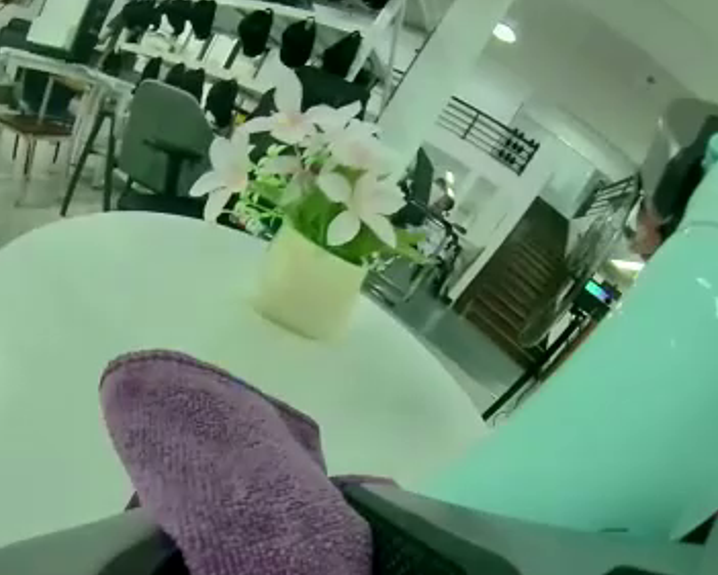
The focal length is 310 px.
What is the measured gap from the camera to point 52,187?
1369 millimetres

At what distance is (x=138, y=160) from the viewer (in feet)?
3.376

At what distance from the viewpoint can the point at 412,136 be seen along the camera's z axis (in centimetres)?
173.2

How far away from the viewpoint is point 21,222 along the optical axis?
0.973 metres

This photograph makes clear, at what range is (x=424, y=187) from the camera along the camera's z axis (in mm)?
2122

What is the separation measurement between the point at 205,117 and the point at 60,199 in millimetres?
1259

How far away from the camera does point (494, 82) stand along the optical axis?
6723 millimetres

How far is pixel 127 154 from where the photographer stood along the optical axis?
1029 mm

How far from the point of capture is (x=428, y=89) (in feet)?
5.373

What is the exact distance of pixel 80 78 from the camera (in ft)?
3.884

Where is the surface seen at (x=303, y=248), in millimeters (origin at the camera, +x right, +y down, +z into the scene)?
(-45, -33, 256)

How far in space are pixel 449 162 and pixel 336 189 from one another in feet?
25.829

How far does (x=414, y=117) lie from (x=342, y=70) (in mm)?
576

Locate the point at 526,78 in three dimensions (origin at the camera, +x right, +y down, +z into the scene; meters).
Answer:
(4.070, -4.959, 6.548)

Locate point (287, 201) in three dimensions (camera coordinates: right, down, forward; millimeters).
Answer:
(-58, -73, 252)
